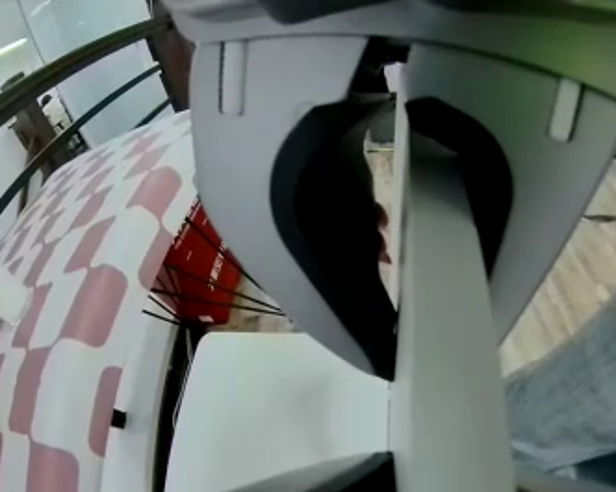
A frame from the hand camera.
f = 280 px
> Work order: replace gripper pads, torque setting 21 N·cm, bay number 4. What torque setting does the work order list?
The work order lists a torque setting of 21 N·cm.
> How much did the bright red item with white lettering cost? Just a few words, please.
Can't tell from the photo.
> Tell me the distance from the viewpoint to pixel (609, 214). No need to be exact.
Roughly 98 centimeters.
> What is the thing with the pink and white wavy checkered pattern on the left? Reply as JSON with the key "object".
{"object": "checkered fabric or covering"}
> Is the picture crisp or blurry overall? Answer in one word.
Blurry
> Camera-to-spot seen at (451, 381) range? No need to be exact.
Roughly 5 centimeters.
